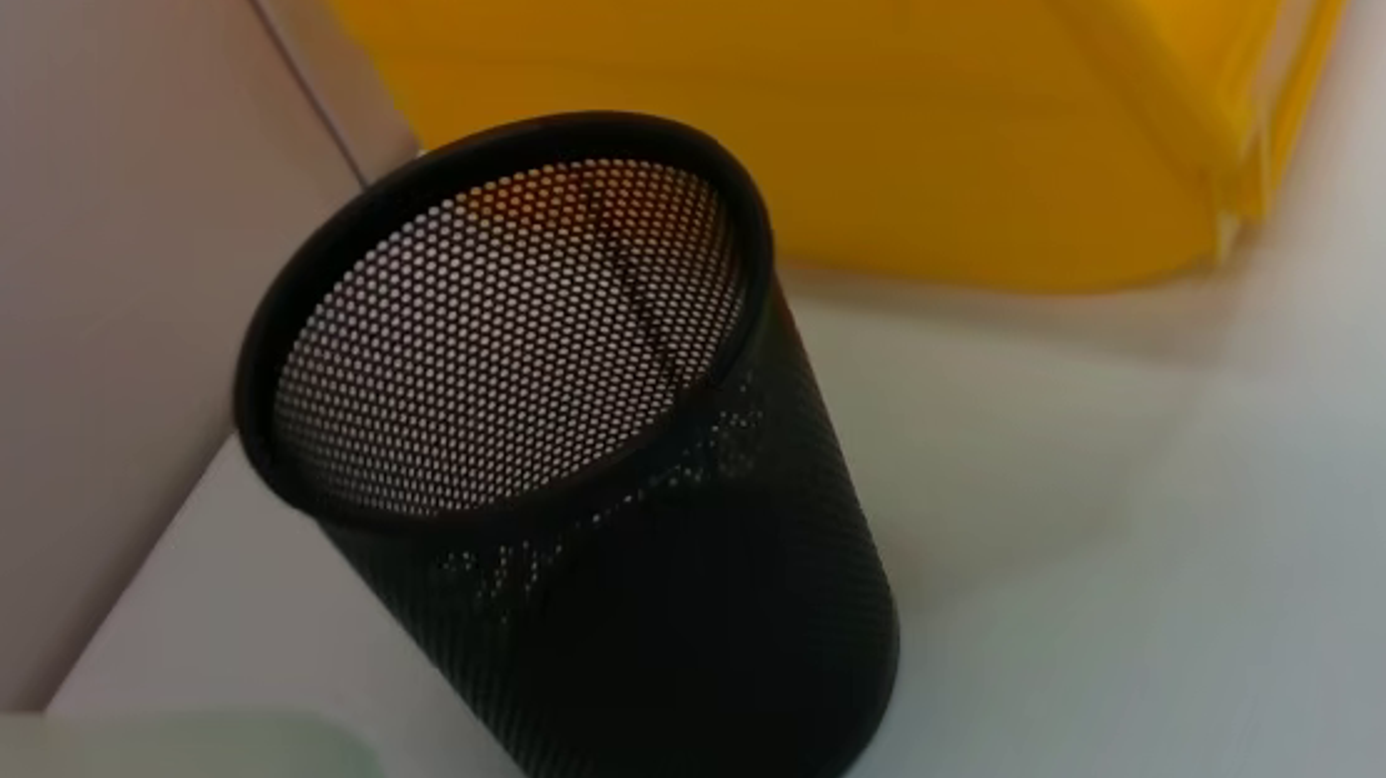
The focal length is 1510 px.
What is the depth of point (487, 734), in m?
0.302
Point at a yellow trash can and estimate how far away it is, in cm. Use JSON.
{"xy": [826, 98], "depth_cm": 30.3}
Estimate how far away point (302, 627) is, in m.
0.332
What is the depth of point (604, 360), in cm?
28.0
